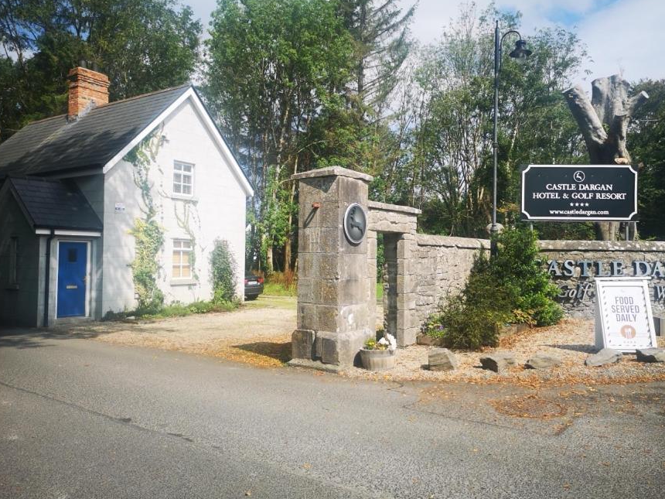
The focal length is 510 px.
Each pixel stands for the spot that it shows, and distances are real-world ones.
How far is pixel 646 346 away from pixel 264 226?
21.1 meters

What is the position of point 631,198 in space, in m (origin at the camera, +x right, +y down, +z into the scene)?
(7.68, -1.31, 13.09)

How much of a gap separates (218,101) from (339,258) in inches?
995

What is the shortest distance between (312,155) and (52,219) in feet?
62.8

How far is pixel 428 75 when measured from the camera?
30.2m

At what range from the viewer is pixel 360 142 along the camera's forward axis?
28.9 m

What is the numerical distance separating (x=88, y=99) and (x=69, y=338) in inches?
479

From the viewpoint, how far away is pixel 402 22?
3203cm

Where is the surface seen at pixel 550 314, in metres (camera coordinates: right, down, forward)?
(5.21, 1.55, 12.17)

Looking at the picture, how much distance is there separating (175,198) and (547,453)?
594 inches

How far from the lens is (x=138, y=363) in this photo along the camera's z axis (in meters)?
8.99

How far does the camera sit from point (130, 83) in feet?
105

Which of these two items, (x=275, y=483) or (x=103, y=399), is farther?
(x=103, y=399)

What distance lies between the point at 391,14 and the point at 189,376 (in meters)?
30.1

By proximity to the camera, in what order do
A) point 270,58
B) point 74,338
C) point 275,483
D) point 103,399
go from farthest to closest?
point 270,58 → point 74,338 → point 103,399 → point 275,483

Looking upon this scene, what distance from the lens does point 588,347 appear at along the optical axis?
380 inches

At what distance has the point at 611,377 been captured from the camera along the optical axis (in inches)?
301

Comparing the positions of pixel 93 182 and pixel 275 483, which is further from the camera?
pixel 93 182

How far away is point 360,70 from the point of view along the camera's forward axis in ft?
104

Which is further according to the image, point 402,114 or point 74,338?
point 402,114

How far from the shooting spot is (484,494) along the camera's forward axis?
388 centimetres

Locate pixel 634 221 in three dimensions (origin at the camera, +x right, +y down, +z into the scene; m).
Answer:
(8.08, -0.75, 13.64)

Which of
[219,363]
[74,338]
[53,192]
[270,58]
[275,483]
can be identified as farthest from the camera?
[270,58]
